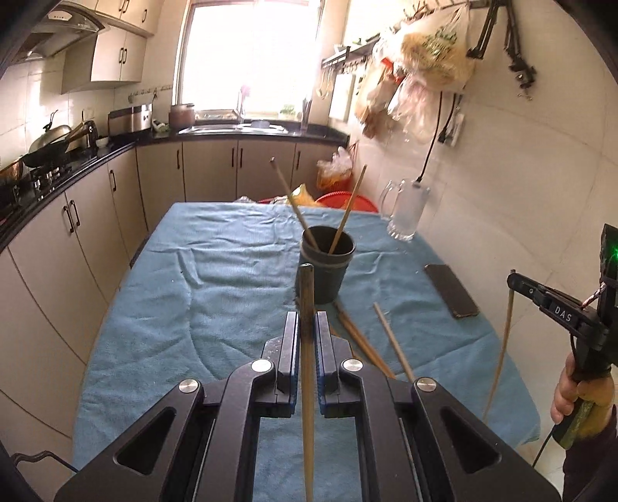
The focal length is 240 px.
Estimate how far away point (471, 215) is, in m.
0.564
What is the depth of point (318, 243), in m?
0.380
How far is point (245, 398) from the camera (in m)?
0.062
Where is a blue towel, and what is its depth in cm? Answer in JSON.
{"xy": [212, 293], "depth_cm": 35.9}
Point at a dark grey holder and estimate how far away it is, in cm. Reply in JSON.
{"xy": [323, 266], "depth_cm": 33.2}
